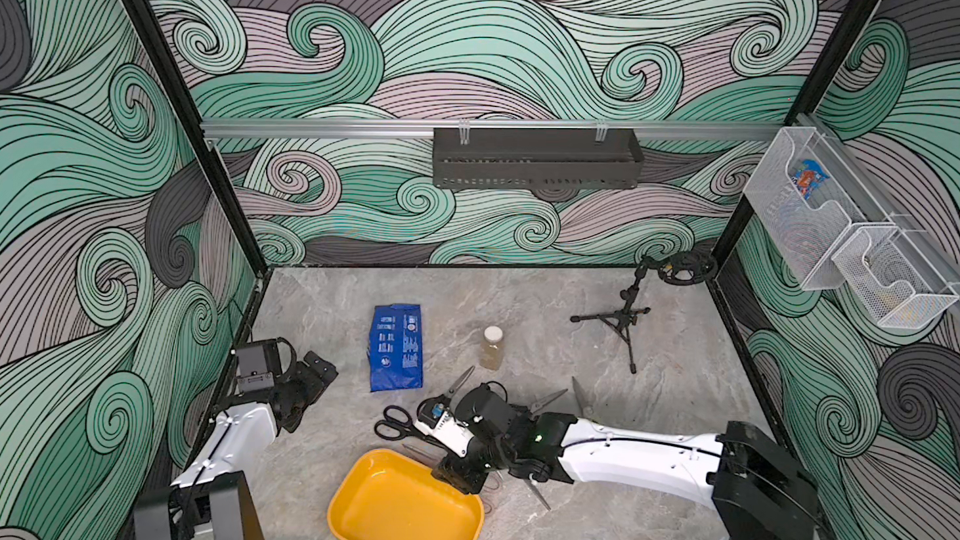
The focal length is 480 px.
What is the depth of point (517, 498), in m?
0.86
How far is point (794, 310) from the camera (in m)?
0.98
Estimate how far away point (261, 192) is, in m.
1.11
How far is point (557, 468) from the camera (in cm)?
58.2
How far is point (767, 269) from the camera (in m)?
1.07
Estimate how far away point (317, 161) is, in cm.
105.4
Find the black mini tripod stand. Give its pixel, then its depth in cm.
(690, 269), 84.3 cm
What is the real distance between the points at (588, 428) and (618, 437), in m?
0.04
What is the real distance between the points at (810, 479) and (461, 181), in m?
0.81
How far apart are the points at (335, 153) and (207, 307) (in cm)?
43.6
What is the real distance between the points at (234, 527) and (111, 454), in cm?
48.5
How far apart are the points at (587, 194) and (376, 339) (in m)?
0.59
